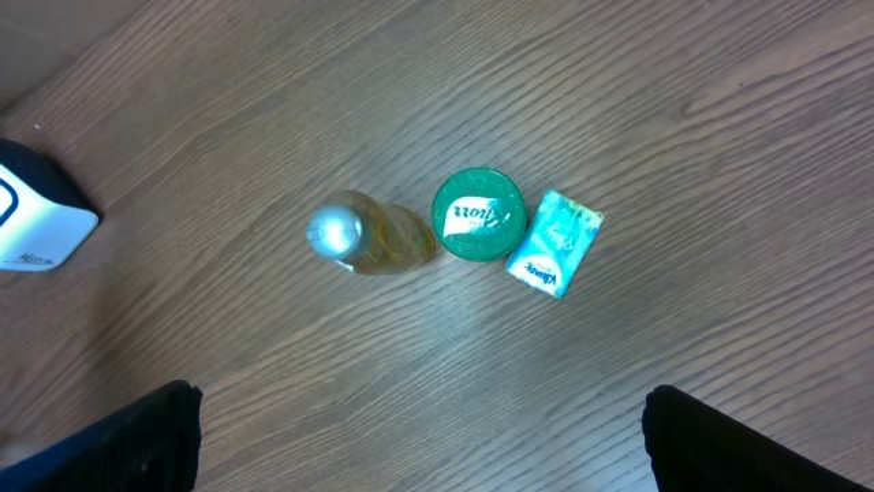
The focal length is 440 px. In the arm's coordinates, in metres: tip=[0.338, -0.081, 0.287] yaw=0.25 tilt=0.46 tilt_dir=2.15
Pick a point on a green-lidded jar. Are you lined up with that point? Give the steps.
Green-lidded jar: at (478, 209)
Spot straight below the gripper: (488, 286)
Gap right in the image ≈ -0.003 m
Gap up in the image ≈ 0.060 m
Image right, in the arm's axes = (cos(yaw), sin(yaw)) = (cos(0.25), sin(0.25)) = (0.969, 0.247)
Image up, in the arm's axes = (-sin(yaw), cos(yaw)) = (-0.247, 0.969)
Move = gap right × image right + gap up × image up = -0.003 × (0.969, 0.247) + 0.060 × (-0.247, 0.969) = (-0.018, 0.057) m
Goal = tip + move = (0.338, -0.081) + (-0.018, 0.057) = (0.320, -0.024) m
Distance to move = √((-0.018)² + 0.057²) = 0.060 m
Lined up (within 0.02 m)? 0.060 ≥ 0.02, so no
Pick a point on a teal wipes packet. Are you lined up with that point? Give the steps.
Teal wipes packet: at (544, 260)
Spot straight below the gripper: (488, 286)
Gap right in the image ≈ 0.044 m
Gap up in the image ≈ 0.024 m
Image right, in the arm's axes = (cos(yaw), sin(yaw)) = (cos(0.25), sin(0.25)) = (0.969, 0.247)
Image up, in the arm's axes = (-sin(yaw), cos(yaw)) = (-0.247, 0.969)
Move = gap right × image right + gap up × image up = 0.044 × (0.969, 0.247) + 0.024 × (-0.247, 0.969) = (0.037, 0.034) m
Goal = tip + move = (0.338, -0.081) + (0.037, 0.034) = (0.375, -0.047) m
Distance to move = √(0.037² + 0.034²) = 0.050 m
Lined up (within 0.02 m)? 0.050 ≥ 0.02, so no
